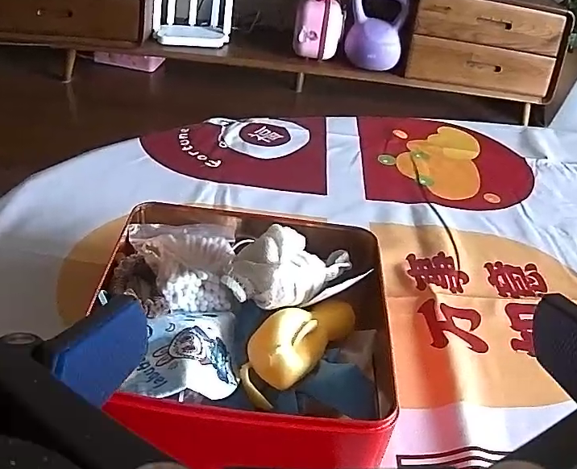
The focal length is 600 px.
<question>Compare the spot at pixel (237, 95) with the spot at pixel (79, 433): which one is closer to the camera?</question>
<answer>the spot at pixel (79, 433)</answer>
<question>distance from camera to the spot at pixel (302, 182)? Use cm. No need to be exact.</question>
<answer>62 centimeters</answer>
<question>Compare the depth of the spot at pixel (389, 109) and the spot at pixel (47, 252); which is closer to the camera?</question>
<answer>the spot at pixel (47, 252)</answer>
<question>Along the viewing direction, how far away is the spot at pixel (143, 32)? Use cm. No need to be exact.</question>
<answer>179 centimeters</answer>
<question>Where along the depth axis is the spot at pixel (31, 159), counting from the camera? Use cm. No need to be exact.</question>
<answer>154 centimeters</answer>
<question>The spot at pixel (143, 32) is how far from the spot at pixel (302, 182)? Use cm. No need to be exact.</question>
<answer>138 centimeters</answer>
